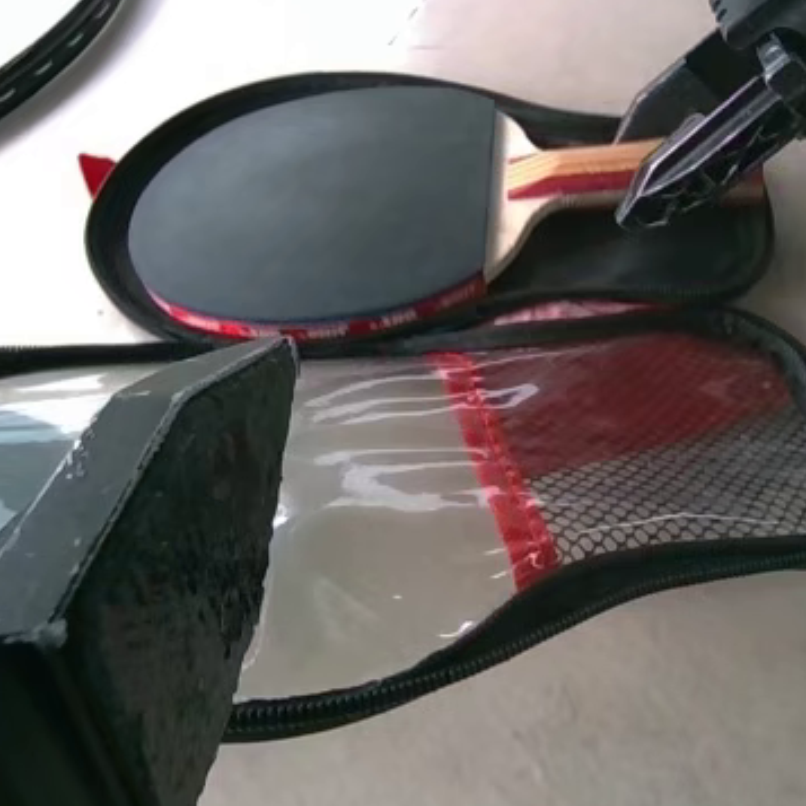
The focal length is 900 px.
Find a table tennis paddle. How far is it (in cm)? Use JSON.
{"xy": [346, 213], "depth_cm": 34.9}
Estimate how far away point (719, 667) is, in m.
0.228
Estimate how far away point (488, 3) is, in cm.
47.1
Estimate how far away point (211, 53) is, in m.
0.449
